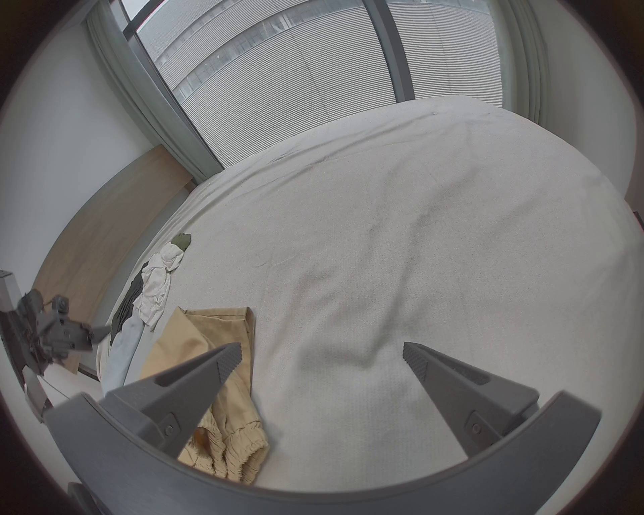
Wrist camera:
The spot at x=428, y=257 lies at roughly 6.4 inches from the camera.
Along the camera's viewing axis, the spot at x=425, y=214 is 7.8 inches out.
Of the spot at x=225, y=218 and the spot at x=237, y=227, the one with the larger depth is the spot at x=225, y=218.
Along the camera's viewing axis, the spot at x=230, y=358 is 3.1 inches out.
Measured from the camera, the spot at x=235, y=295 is 9.6 inches away.
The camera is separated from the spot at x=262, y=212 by 14.6 inches.
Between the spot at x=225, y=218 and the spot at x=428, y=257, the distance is 19.1 inches.
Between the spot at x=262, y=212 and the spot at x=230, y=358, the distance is 13.5 inches.
